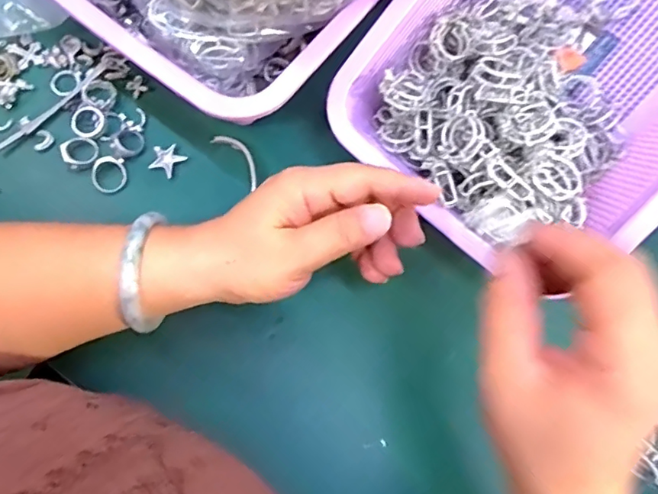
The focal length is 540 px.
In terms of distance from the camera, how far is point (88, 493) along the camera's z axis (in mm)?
220

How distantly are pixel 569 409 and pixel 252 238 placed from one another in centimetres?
15.2

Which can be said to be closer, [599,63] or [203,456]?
[203,456]

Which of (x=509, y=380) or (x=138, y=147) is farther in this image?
(x=138, y=147)

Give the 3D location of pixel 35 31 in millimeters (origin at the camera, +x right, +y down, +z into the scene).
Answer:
(-222, -162, 374)

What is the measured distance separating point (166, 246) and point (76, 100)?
16.7cm

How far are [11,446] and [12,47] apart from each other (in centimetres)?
29.8

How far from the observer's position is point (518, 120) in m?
0.329

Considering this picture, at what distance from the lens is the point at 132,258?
281 millimetres

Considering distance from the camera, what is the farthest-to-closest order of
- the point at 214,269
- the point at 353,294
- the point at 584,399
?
the point at 353,294 → the point at 214,269 → the point at 584,399

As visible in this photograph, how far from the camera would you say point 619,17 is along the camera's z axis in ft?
1.192

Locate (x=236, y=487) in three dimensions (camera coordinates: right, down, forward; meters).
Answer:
(-0.051, 0.128, 0.301)

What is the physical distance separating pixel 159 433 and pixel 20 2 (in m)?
0.320

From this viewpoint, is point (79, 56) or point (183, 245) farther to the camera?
point (79, 56)

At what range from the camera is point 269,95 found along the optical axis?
0.311 m

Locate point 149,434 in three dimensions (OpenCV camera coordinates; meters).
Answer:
(-0.090, 0.092, 0.271)

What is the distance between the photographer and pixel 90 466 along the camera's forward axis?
0.231 m

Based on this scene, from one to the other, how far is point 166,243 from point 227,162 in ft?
0.377

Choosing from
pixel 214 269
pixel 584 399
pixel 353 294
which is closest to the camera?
pixel 584 399

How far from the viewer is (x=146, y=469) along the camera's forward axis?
0.252m

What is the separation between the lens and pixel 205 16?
1.054 ft

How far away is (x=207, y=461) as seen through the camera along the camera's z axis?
0.956ft

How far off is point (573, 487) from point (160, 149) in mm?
303
